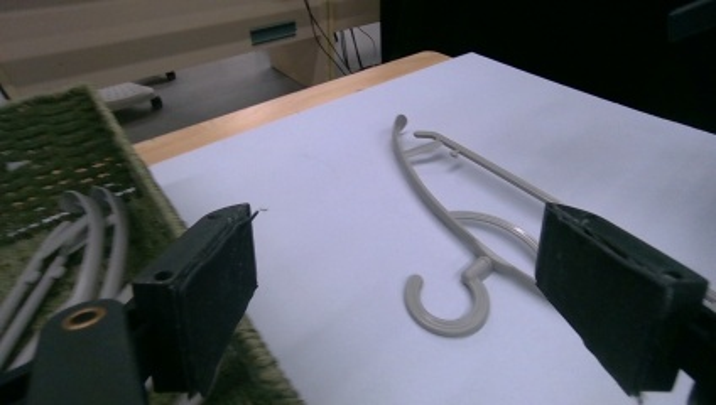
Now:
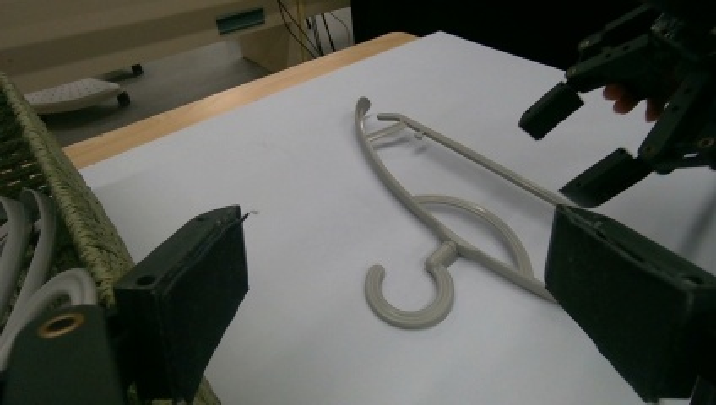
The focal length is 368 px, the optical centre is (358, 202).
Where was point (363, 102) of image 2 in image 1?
[401, 119]
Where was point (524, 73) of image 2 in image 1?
[555, 97]
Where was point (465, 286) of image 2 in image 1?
[500, 299]
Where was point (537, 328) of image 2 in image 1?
[570, 344]
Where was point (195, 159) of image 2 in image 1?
[242, 166]
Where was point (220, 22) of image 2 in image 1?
[253, 34]
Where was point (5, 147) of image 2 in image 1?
[83, 148]
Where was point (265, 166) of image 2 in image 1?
[308, 175]
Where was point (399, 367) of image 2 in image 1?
[438, 371]
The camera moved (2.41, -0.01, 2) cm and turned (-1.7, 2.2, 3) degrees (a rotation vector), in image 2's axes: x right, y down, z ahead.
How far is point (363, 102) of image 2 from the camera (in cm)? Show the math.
In image 1: (401, 119)
Lens distortion: small
Corrected for the turn = (401, 119) rotated by (1.7, -2.2, -3) degrees = (382, 106)
Parallax in x = 382 - 363 = 19 px
Pixels from centre = 382 - 358 = 24 px
Depth = (focal length * move right - pixels from centre * move ahead) / parallax = (368 * 2.41 - 24 * 2) / 19 = (886.88 - 48) / 19 = 838.88 / 19 = 44.2 cm
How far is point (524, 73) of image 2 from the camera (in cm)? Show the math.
In image 1: (555, 97)
Lens distortion: small
Corrected for the turn = (555, 97) rotated by (1.7, -2.2, -3) degrees = (533, 78)
Parallax in x = 533 - 524 = 9 px, too small to triangulate
Depth ≈ 54.2 cm
